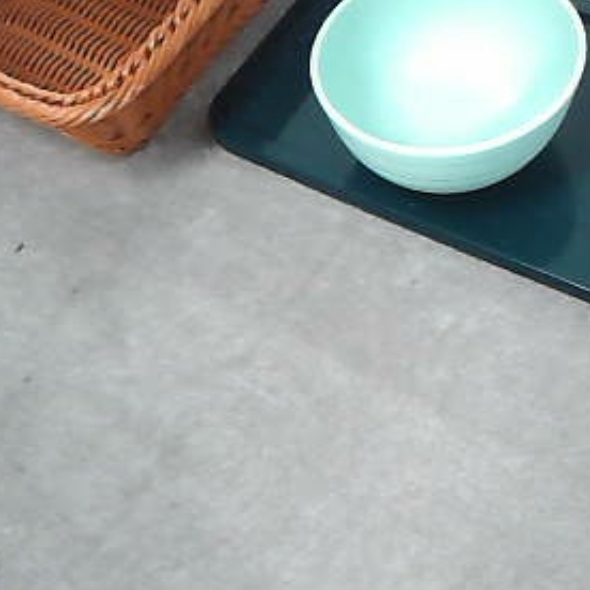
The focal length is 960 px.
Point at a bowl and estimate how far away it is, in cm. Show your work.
Position in the image: (449, 63)
Edge pixels: (338, 136), (570, 3)
Size in the image = sqrt((570 - 338)^2 + (136 - 3)^2) = 267 px
Real size: about 12.1 cm
Depth = focal length * real size / size in the image = 960 * 12.1 / 267 = 43.5 cm
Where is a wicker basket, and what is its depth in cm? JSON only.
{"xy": [84, 30], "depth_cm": 53.5}
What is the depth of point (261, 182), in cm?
47.8
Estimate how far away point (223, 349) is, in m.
0.43
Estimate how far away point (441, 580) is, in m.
0.36
